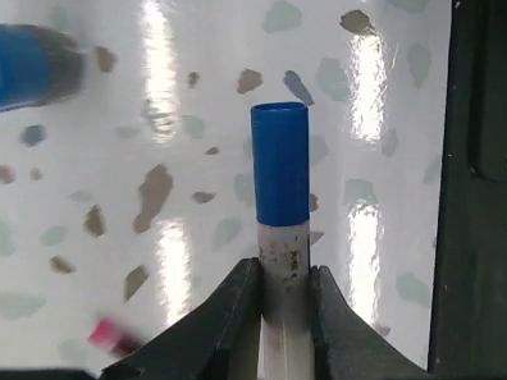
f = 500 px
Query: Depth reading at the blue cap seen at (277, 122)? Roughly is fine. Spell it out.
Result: five inches
